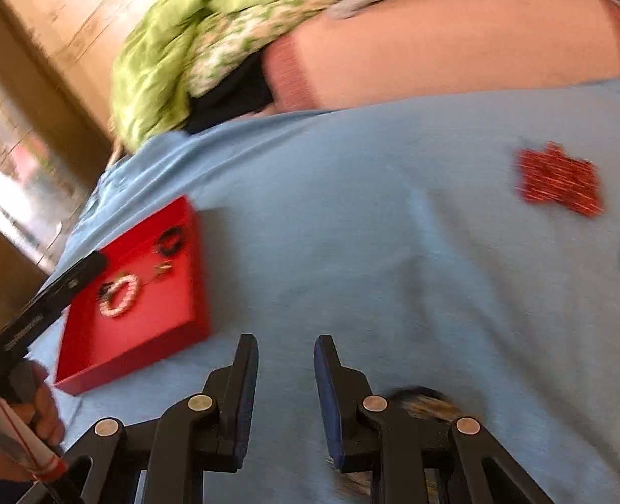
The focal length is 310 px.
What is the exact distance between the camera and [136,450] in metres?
0.055

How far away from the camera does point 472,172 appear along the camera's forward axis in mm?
290

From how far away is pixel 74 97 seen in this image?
85.9 cm

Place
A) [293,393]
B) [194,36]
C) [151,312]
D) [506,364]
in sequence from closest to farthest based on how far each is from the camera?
[506,364] < [293,393] < [151,312] < [194,36]

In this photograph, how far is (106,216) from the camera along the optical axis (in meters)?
0.568

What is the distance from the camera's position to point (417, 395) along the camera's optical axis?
0.553 feet

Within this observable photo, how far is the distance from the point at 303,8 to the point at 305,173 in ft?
1.118

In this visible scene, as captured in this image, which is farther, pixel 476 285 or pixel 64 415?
pixel 64 415

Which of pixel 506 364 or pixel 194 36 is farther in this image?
pixel 194 36

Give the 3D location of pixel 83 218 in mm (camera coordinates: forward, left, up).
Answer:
(661, 599, 96)

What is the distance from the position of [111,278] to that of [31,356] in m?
0.250

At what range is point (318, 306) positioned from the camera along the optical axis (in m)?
0.258

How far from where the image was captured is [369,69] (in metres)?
0.467

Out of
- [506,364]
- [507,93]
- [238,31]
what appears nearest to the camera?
[506,364]

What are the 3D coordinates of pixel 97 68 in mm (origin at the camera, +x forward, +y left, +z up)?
(854, 825, 752)

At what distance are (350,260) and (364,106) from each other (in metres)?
0.343

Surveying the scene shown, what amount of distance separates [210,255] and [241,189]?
125mm

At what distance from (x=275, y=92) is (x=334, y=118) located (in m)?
0.183

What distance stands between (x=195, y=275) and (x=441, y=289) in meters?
0.242

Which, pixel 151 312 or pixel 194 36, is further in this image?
pixel 194 36

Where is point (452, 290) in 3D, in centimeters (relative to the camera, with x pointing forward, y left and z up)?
(22.0, -11.0, -2.8)

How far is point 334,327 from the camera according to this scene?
0.239 metres

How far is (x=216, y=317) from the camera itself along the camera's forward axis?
292mm
